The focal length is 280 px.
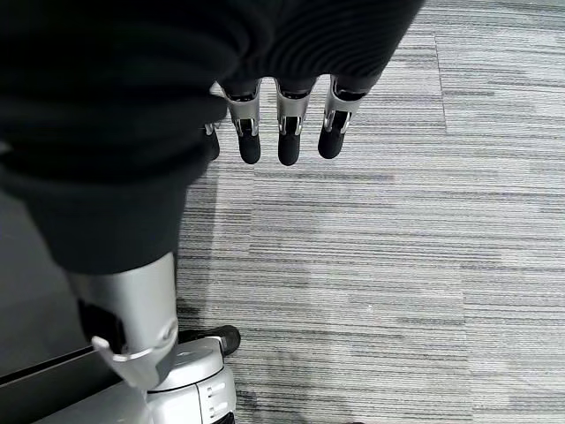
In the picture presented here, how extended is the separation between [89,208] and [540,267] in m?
0.808

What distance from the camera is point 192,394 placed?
0.819ft

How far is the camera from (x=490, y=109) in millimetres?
661

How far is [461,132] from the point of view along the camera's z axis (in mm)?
651

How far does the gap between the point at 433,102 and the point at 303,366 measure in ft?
2.211

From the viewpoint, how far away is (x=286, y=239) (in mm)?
618

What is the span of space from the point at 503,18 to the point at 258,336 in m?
1.002

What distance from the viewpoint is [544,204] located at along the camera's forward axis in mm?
610

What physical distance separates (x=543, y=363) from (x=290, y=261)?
536mm

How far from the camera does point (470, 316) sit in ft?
1.865

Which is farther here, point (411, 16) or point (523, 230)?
point (523, 230)

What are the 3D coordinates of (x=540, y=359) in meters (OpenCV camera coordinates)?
(0.539, 0.267, 0.545)

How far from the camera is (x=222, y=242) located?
2.043 feet

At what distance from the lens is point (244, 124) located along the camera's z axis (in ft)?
0.532

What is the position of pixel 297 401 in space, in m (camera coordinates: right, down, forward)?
(0.055, 0.350, 0.556)

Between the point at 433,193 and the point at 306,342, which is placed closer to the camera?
the point at 306,342

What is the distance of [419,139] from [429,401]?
555 mm

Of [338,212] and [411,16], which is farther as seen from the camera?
[338,212]

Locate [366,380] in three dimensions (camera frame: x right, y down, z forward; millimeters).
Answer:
(193, 306, 554)

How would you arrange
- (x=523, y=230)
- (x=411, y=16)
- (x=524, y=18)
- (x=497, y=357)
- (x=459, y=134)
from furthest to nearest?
(x=524, y=18), (x=459, y=134), (x=523, y=230), (x=497, y=357), (x=411, y=16)

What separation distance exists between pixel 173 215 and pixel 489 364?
0.718 m

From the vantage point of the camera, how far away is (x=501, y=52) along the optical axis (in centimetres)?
68.9

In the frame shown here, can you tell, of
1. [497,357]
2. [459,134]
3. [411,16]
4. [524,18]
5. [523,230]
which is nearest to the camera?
[411,16]
